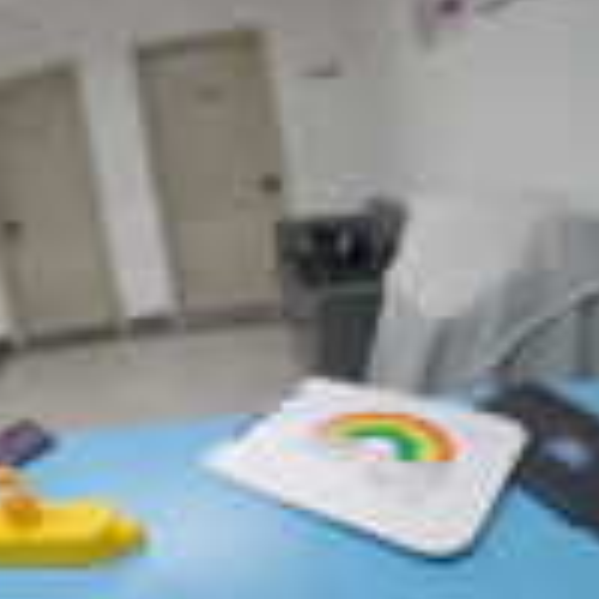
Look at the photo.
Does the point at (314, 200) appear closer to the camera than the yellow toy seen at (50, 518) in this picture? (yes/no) no
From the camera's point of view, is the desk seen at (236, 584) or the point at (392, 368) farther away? the point at (392, 368)
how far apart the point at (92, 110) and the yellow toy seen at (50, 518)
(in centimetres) 349.8 cm
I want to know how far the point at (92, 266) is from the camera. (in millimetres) 3652 mm
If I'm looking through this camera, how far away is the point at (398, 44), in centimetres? 266.4 cm
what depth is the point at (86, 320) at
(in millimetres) 3740 mm
